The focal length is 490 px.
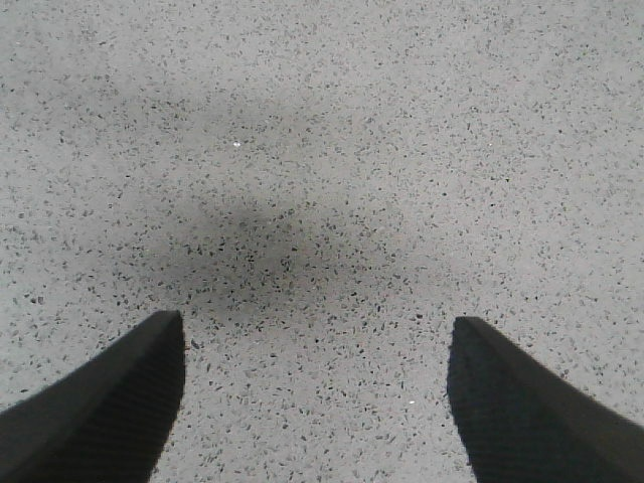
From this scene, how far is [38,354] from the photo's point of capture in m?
0.248

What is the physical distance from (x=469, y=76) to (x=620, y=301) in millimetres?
162

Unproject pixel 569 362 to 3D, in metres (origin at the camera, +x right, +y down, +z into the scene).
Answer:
(0.133, 0.071, 0.266)

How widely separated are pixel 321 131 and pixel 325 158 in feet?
0.061

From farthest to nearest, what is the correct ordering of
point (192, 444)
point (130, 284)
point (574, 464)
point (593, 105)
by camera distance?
point (593, 105)
point (130, 284)
point (192, 444)
point (574, 464)

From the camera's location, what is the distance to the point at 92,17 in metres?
0.317

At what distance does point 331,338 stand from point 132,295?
0.107 m

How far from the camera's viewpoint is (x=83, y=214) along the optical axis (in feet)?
0.896

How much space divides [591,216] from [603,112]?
7.6cm

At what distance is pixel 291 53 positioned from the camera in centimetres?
31.9

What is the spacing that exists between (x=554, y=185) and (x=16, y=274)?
0.307 meters

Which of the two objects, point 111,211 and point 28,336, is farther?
point 111,211

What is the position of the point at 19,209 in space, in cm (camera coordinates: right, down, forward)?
(-16.2, -1.1, 27.1)

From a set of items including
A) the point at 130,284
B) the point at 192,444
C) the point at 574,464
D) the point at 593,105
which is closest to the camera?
the point at 574,464

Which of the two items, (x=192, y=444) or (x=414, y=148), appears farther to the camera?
(x=414, y=148)

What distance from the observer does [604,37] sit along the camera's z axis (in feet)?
1.128

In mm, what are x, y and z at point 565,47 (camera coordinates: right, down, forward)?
(166, -123, 338)

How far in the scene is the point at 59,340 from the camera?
0.822 ft

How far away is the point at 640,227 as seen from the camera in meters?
0.297

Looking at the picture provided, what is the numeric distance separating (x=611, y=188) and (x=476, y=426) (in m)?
0.258

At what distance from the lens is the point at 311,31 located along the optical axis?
0.326 metres

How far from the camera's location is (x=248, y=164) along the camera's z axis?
291 millimetres

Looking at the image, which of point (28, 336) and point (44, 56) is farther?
point (44, 56)
